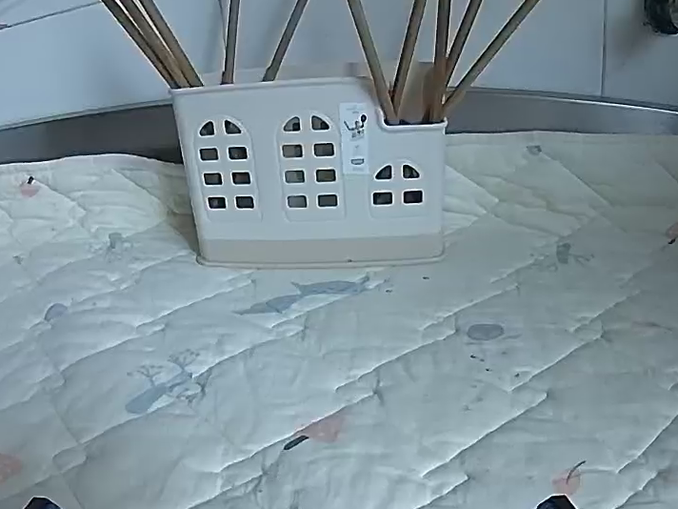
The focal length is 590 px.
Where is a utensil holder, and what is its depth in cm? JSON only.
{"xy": [298, 175], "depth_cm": 40.4}
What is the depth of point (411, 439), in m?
0.282
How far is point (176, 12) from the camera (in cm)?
45.9
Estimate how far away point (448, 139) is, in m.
0.447
